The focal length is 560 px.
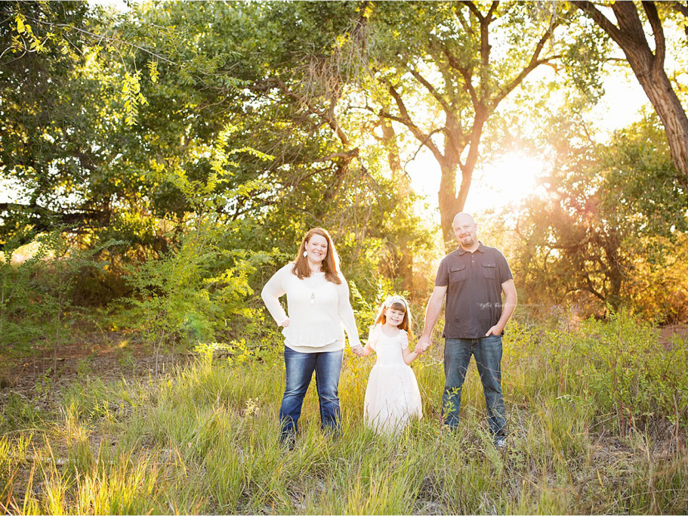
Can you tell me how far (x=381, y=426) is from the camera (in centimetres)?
462

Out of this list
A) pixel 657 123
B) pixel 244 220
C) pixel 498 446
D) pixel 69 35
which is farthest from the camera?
pixel 657 123

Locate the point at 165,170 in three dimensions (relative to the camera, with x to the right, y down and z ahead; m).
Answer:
(-2.94, -1.44, 9.26)

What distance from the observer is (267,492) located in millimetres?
3695

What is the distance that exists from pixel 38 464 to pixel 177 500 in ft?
5.12

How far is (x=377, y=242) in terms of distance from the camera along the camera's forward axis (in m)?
11.6

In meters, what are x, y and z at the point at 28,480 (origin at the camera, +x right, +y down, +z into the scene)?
(-2.30, 1.62, 4.12)

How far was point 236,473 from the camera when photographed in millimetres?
3764

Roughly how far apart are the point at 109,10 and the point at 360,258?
20.5ft

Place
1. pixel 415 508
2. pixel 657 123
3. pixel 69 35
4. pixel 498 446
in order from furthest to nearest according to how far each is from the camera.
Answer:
pixel 657 123, pixel 69 35, pixel 498 446, pixel 415 508

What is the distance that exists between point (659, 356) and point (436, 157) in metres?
10.9

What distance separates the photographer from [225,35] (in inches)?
425

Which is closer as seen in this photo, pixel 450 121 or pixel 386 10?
pixel 386 10

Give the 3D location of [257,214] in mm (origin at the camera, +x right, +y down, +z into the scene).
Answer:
(-1787, -903, 11579)

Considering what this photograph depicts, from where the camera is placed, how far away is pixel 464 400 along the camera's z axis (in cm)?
539

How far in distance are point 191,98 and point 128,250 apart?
4.32 m

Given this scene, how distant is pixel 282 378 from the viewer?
19.6 ft

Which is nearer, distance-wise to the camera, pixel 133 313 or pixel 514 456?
pixel 514 456

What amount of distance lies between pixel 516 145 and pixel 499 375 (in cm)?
1242

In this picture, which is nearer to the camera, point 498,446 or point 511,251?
point 498,446

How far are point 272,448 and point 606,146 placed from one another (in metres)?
13.3

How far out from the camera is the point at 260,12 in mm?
10967

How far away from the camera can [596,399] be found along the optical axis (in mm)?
5112
